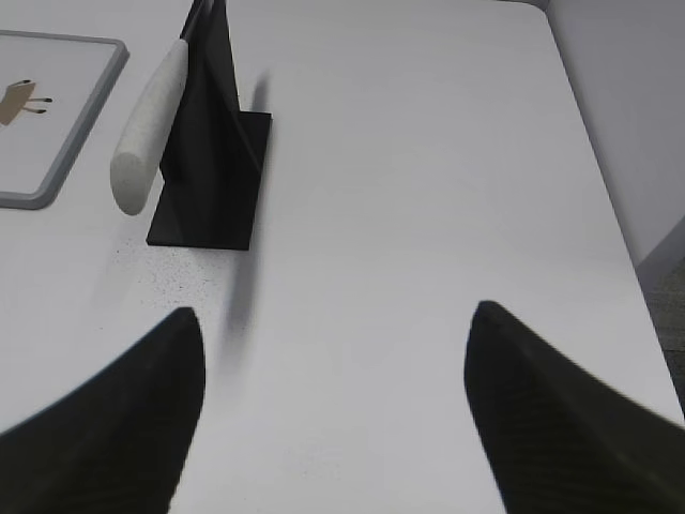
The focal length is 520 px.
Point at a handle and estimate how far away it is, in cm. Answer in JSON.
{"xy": [141, 145], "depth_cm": 26.8}
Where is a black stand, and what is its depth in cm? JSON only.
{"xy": [212, 160], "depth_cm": 39.5}
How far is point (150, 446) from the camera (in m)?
0.087
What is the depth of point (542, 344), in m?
0.098
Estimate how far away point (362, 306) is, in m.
0.386
